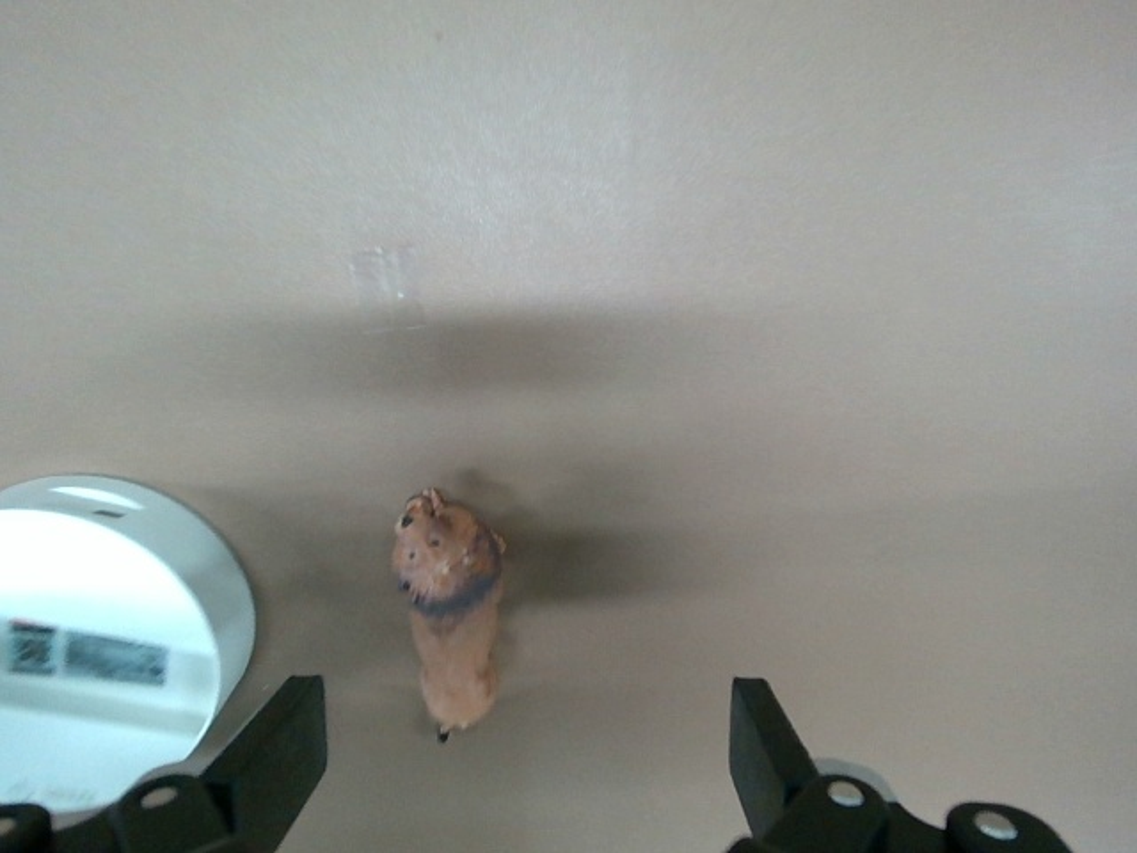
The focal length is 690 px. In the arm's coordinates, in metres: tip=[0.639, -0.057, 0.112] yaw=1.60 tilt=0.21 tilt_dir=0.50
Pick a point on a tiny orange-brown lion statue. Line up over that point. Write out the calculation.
Tiny orange-brown lion statue: pixel (448, 608)
Going straight down, the gripper lands at: (519, 512)
Gap right in the picture ≈ -0.024 m
Gap up in the picture ≈ -0.004 m
Picture right, in the arm's axes = (cos(yaw), sin(yaw)) = (cos(1.60), sin(1.60)) = (-0.029, 1.000)
Picture up, in the arm's axes = (-sin(yaw), cos(yaw)) = (-1.000, -0.029)
Move = gap right × picture right + gap up × picture up = -0.024 × (-0.029, 1.000) + (-0.004) × (-1.000, -0.029) = (0.005, -0.024) m
Target = tip + move = (0.639, -0.057) + (0.005, -0.024) = (0.644, -0.081) m
Distance to move = √(0.005² + (-0.024)²) = 0.025 m
Lined up before moving (within 0.02 m)? 0.025 ≥ 0.02, so no
